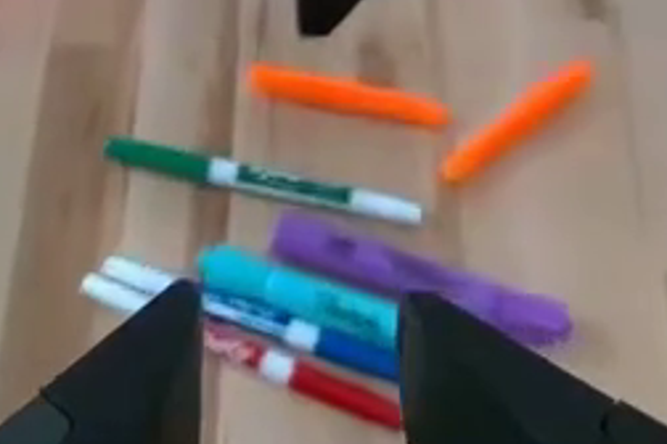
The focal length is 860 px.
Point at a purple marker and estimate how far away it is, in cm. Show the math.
Position in the image: (316, 244)
Edges: (277, 232), (570, 331)
Apparent size = √((570 − 277)² + (331 − 232)²) = 309 px
Actual size ≈ 12.0 cm
Distance from the camera = focal length × actual size / apparent size = 860 × 12.0 / 309 = 33.4 cm
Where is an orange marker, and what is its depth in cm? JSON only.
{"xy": [551, 96], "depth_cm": 37.9}
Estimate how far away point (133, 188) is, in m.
0.37
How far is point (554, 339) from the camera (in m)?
0.34
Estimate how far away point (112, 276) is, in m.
0.35
